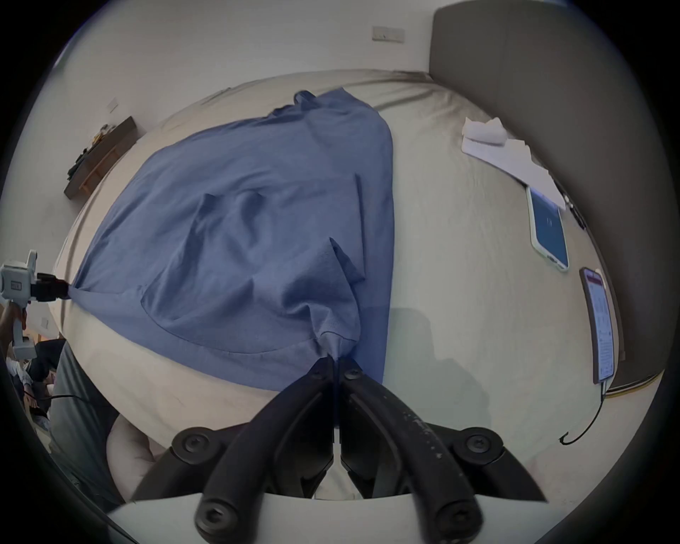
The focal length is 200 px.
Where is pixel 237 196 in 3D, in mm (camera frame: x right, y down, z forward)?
(-120, -88, 205)

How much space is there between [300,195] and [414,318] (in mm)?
165

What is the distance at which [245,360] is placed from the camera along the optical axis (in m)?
0.135

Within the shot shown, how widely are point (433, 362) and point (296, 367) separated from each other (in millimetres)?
101

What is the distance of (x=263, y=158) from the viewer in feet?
0.808

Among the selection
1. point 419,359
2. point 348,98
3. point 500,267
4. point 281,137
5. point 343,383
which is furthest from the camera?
point 348,98

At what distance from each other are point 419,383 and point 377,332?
0.051 m

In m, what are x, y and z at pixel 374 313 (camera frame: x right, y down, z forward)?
(0.026, 0.031, 0.148)

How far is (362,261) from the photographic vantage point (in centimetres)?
16.6

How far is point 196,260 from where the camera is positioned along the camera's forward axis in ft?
0.564

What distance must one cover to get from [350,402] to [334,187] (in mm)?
198

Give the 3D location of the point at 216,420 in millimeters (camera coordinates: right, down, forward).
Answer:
(-104, 126, 118)

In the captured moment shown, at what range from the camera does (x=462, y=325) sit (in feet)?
0.454

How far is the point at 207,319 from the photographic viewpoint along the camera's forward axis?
5.59 inches

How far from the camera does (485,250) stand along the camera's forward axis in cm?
16.6

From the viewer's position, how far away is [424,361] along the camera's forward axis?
0.428 feet

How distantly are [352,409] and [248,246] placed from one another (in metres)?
0.163

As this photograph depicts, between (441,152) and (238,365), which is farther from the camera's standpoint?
(441,152)

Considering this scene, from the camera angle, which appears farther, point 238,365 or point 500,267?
point 500,267

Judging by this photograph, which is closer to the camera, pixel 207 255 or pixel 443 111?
pixel 207 255

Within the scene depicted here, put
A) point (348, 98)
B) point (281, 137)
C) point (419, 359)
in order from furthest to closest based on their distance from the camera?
point (348, 98) → point (281, 137) → point (419, 359)

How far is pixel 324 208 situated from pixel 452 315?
152 mm

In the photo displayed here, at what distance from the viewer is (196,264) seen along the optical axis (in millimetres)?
171
